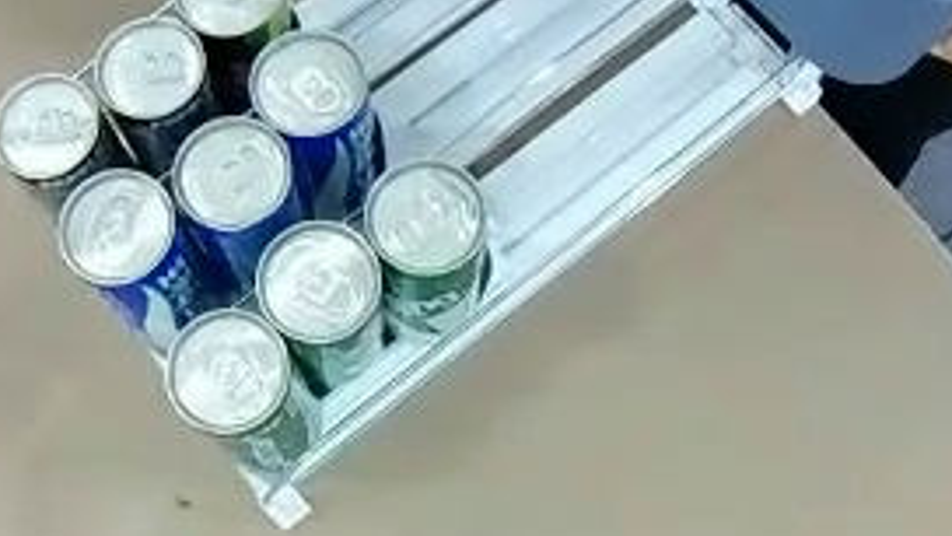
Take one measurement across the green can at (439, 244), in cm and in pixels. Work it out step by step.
Real span ≈ 4.5 cm
Edges: (384, 258), (489, 232)
Span in the image = √((489 − 384)² + (258 − 232)²) = 108 px
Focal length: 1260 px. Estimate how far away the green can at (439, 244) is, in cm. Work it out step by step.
Distance = focal length × real span / span in the image = 1260 × 4.5 / 108 = 52.5 cm
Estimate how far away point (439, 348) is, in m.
0.647
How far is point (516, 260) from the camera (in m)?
0.658
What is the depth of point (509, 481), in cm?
63.4
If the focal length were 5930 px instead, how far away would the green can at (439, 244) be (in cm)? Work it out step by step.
Distance = focal length × real span / span in the image = 5930 × 4.5 / 108 = 247.1 cm
